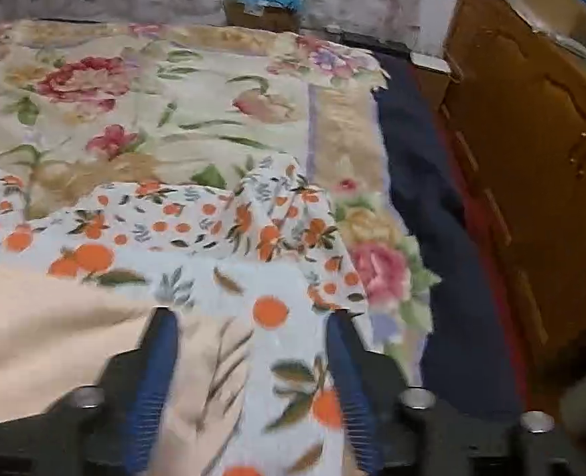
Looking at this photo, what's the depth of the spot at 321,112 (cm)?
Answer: 74.4
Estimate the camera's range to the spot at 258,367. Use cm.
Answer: 14.4
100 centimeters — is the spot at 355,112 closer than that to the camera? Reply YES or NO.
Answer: YES
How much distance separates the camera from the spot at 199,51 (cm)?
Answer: 85.9
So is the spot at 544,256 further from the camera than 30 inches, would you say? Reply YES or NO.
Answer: YES
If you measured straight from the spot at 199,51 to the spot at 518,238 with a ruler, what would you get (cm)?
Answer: 119.0
